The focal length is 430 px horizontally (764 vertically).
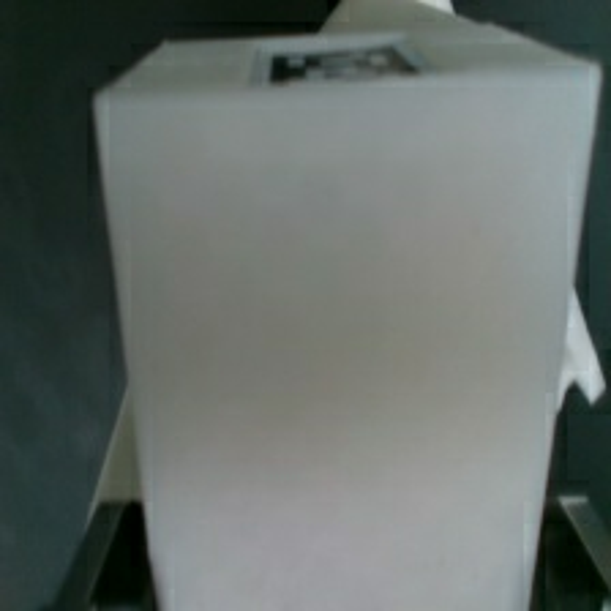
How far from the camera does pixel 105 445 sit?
0.796 ft

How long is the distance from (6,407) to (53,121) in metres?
0.095

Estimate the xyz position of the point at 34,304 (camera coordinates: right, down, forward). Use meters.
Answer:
(-0.140, 0.001, 0.220)

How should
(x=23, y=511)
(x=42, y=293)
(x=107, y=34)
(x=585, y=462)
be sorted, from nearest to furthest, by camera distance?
(x=107, y=34)
(x=42, y=293)
(x=23, y=511)
(x=585, y=462)

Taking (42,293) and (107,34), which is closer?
(107,34)

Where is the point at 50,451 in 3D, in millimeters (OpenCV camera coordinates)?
(-144, 47, 240)

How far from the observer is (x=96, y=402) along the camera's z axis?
0.775 feet

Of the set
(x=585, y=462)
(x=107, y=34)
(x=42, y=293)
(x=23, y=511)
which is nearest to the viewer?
(x=107, y=34)

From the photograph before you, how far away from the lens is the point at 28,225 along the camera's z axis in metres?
0.211

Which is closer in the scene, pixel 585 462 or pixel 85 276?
pixel 85 276

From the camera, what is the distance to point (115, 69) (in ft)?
0.654

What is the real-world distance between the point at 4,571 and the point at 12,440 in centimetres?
5.4

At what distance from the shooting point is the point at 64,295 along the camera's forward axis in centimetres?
22.1

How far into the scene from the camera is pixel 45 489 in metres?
0.245

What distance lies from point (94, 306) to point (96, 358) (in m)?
0.017

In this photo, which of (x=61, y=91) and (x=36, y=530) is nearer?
(x=61, y=91)

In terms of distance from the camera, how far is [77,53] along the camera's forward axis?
0.644ft

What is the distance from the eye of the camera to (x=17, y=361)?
226 millimetres

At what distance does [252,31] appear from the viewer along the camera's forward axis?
20.0cm

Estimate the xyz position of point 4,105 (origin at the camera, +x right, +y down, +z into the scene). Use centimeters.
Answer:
(-14.1, -5.1, 19.8)

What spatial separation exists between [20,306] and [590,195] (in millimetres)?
305

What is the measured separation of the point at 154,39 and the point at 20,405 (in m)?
0.134

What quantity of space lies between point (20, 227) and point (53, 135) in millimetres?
33
